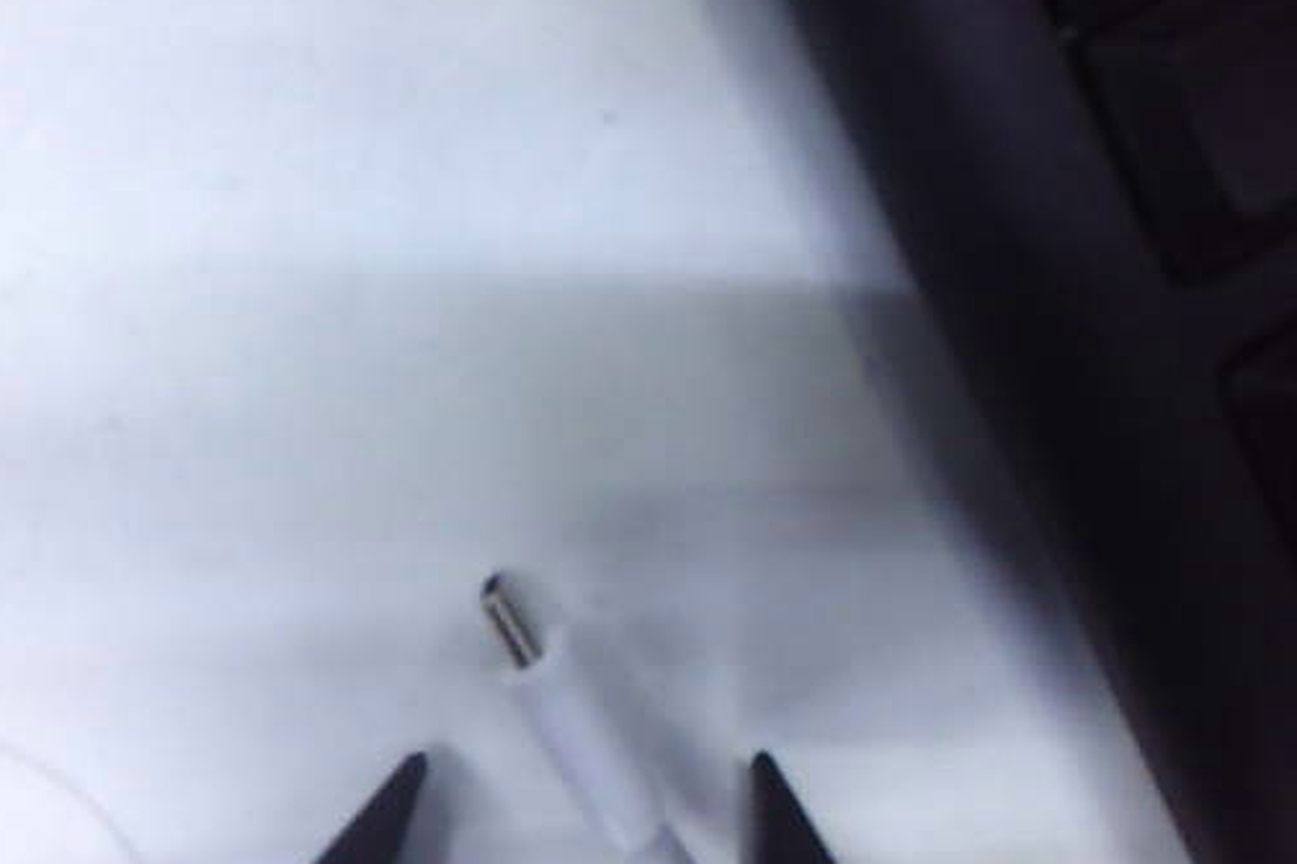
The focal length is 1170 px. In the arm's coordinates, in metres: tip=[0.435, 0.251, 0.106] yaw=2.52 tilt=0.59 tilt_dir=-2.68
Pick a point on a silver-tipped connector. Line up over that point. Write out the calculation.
Silver-tipped connector: pixel (506, 617)
Spot straight below the gripper: (579, 742)
Offset right in the image ≈ -0.006 m
Offset up in the image ≈ 0.010 m
Image right, in the arm's axes = (cos(yaw), sin(yaw)) = (cos(2.52), sin(2.52)) = (-0.813, 0.582)
Image up, in the arm's axes = (-sin(yaw), cos(yaw)) = (-0.582, -0.813)
Move = offset right × image right + offset up × image up = -0.006 × (-0.813, 0.582) + 0.010 × (-0.582, -0.813) = (-0.001, -0.012) m
Goal = tip + move = (0.435, 0.251) + (-0.001, -0.012) = (0.434, 0.239) m
Length of the move = √((-0.001)² + (-0.012)²) = 0.012 m
Lined up before moving (within 0.02 m)? 0.012 < 0.02, so yes
